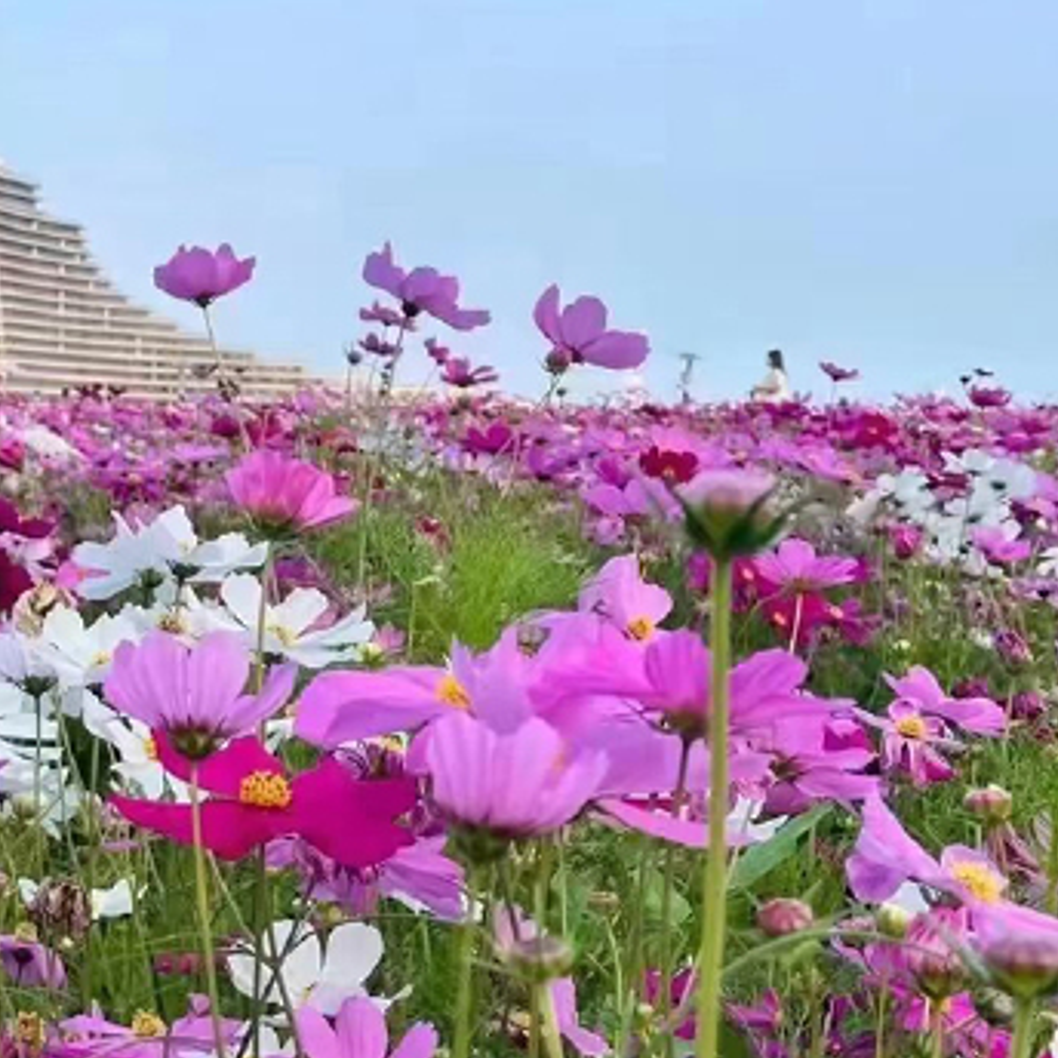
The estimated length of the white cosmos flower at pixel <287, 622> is 69 mm.
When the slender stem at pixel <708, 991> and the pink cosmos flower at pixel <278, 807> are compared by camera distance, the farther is the pink cosmos flower.
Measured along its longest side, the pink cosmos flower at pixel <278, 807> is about 87 mm.
